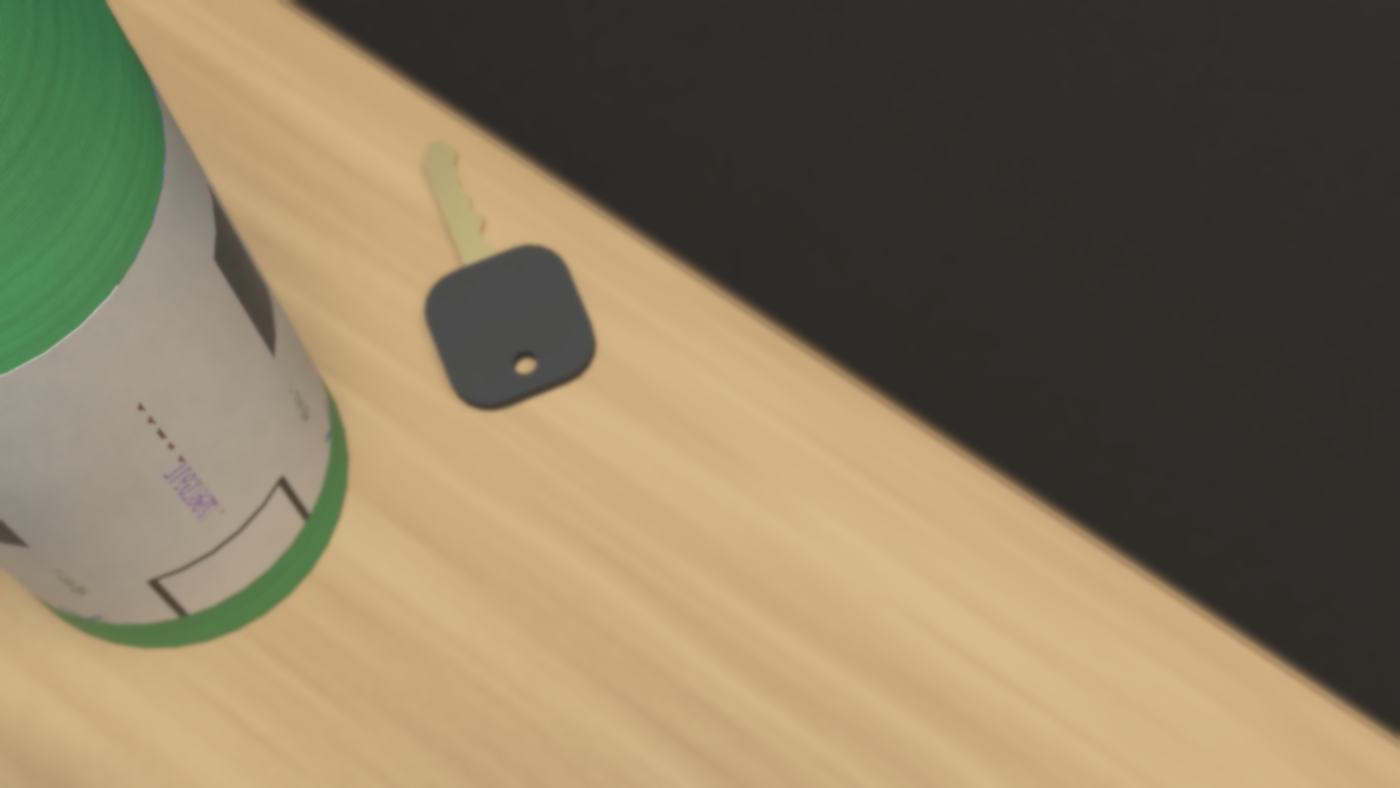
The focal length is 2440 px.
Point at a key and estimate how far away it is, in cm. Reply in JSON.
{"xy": [502, 308], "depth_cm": 40.9}
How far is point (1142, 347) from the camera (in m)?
0.790
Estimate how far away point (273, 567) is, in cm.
38.4
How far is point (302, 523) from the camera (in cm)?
38.4
